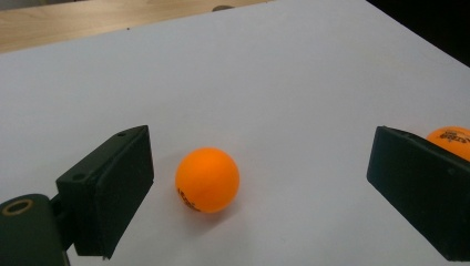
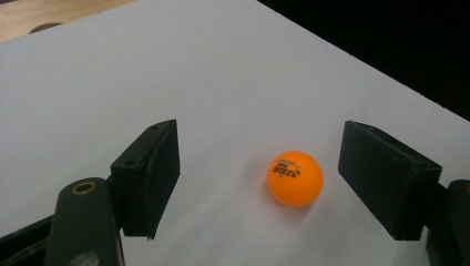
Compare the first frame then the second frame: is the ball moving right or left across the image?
Right
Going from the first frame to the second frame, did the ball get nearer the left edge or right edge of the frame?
Right edge
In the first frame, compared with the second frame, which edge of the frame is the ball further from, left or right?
Right
